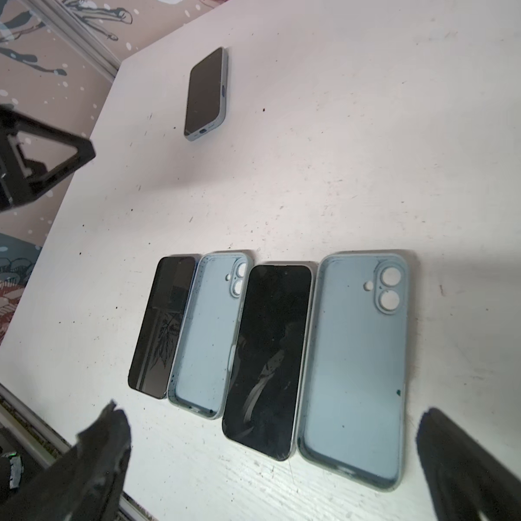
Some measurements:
left/right + up/down from the gripper's centerline to the phone case seen at (351, 424)
A. right 56mm, down 110mm B. left 56mm, up 110mm C. right 56mm, up 110mm D. left 56mm, down 110mm
Answer: A. right 56mm, down 110mm
Give me the fingertip distance to the black phone seen at (261, 400).
A. 167mm B. 99mm C. 280mm D. 59mm
Answer: A. 167mm
how far ahead of the gripper tips is the phone case seen at (351, 424) along its axis
A. 76mm B. 43mm
Answer: A. 76mm
